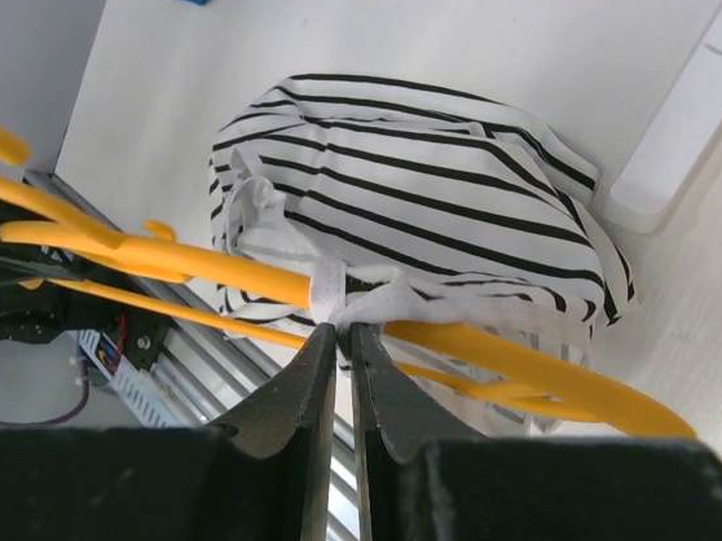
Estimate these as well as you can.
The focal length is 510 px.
The estimated depth of the surface at (306, 522) from the camera is 3 in.
Looking at the surface at (109, 246) and the surface at (245, 434), the camera sits closer to the surface at (245, 434).
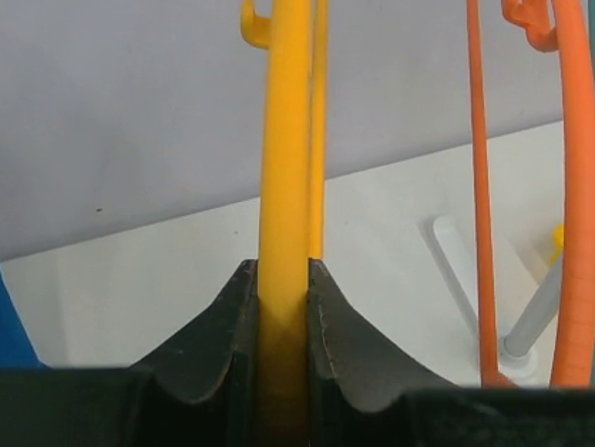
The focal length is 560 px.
The estimated depth of the surface at (550, 202) from the camera is 29 in.
Looking at the surface at (330, 198) and the surface at (24, 66), the camera sits closer to the surface at (24, 66).
